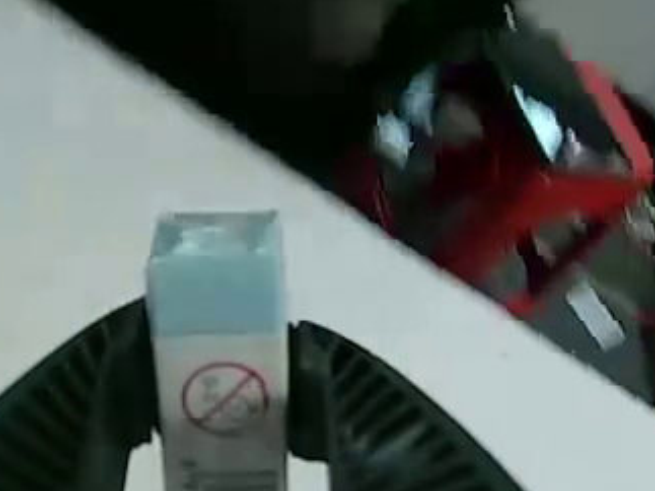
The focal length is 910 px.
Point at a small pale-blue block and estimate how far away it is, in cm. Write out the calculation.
Pixel: (217, 404)
Opposite edges: (161, 442), (286, 434)
Span in pixels = sqrt((286 - 161)^2 + (442 - 434)^2) = 125 px
Physical span ≈ 1.8 cm
Depth = focal length * physical span / span in pixels = 910 * 1.8 / 125 = 13.1 cm
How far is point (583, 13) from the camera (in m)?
2.144
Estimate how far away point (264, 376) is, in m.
0.125
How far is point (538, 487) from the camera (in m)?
0.490
